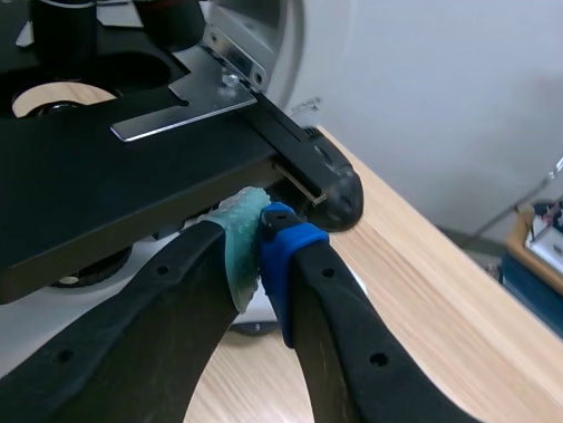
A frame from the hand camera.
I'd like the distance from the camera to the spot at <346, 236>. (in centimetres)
~43.5 centimetres

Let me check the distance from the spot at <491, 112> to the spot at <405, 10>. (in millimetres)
~392 millimetres

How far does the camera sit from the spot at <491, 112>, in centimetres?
~117.9 centimetres

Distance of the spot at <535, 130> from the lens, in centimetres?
~121.0 centimetres

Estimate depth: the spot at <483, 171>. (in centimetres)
~131.5 centimetres

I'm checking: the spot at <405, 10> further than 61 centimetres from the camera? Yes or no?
yes

